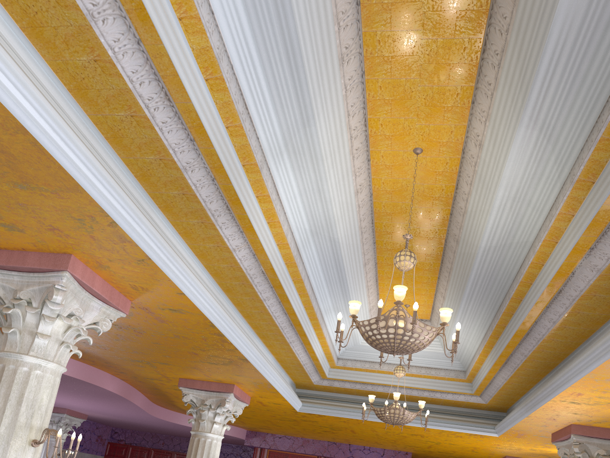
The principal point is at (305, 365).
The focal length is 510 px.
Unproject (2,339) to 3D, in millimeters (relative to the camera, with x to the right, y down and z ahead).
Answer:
(-2735, -246, 4607)

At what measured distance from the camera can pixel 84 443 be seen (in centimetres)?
1736

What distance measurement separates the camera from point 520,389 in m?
8.43

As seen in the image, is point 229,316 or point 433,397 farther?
point 433,397

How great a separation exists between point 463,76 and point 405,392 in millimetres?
6699

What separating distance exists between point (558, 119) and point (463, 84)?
869 millimetres

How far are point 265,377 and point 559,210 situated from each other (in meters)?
4.91

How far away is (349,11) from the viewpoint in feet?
11.7

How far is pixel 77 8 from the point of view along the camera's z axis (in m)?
2.65

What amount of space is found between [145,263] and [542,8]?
3.31m

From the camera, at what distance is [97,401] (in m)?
11.7

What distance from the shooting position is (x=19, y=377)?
4.47 metres

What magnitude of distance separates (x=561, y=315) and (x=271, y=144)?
3456 mm

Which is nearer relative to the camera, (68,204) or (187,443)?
(68,204)

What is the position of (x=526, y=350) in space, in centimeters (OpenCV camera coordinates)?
(290, -21, 668)

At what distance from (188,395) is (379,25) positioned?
669 cm

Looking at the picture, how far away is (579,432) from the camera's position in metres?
7.78

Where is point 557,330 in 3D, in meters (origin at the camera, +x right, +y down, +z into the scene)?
(2.87, -0.41, 5.79)

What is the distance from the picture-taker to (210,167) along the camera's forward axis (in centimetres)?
399

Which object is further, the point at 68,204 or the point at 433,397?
the point at 433,397

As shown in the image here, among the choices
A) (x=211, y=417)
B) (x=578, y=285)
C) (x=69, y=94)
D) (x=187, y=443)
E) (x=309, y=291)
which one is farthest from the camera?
(x=187, y=443)

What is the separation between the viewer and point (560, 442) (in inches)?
335

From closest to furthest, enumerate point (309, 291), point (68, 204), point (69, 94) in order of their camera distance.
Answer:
point (69, 94) → point (68, 204) → point (309, 291)
